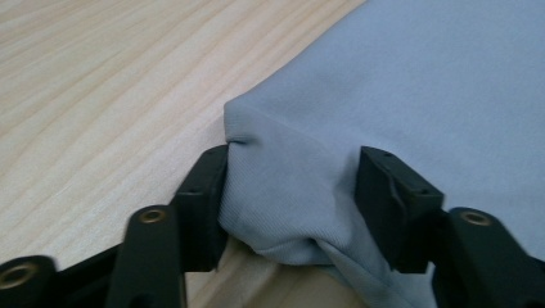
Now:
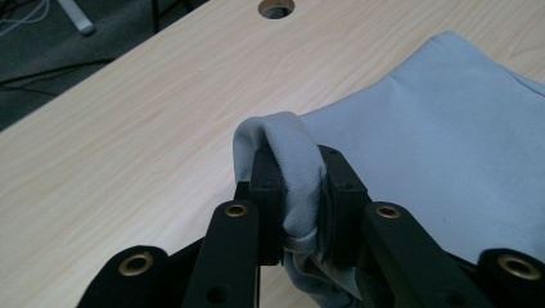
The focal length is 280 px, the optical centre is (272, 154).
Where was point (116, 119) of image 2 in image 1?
out of view
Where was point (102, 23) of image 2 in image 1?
out of view
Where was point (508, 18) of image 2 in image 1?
out of view
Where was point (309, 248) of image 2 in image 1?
on the gripper
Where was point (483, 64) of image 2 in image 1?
out of view
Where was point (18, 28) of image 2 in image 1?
out of view
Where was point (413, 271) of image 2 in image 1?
on the gripper
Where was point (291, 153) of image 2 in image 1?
moved
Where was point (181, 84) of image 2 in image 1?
out of view
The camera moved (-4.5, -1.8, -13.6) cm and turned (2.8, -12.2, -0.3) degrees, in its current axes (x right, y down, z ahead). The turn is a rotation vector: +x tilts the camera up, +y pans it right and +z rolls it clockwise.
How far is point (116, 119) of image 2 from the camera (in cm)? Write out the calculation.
Match in image 1: out of view, so can't triangulate
Depth by eye ≈ 31.4 cm
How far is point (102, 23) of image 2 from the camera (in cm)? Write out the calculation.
Match in image 1: out of view, so can't triangulate
Depth by eye ≈ 153.2 cm
